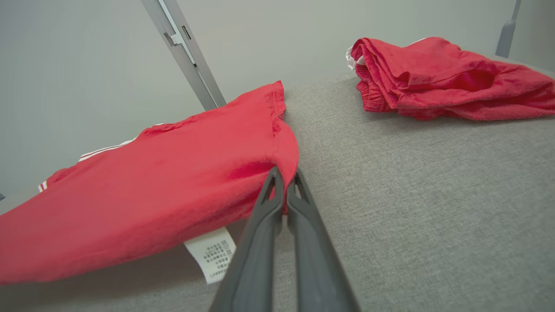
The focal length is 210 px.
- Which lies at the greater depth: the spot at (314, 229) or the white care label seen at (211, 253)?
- The white care label seen at (211, 253)
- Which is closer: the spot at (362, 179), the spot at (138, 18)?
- The spot at (362, 179)
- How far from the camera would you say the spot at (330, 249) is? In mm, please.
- 62 mm
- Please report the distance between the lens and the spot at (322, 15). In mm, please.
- 586 mm
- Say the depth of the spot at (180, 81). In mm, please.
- 647 mm
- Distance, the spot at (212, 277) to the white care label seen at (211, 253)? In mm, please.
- 15 mm
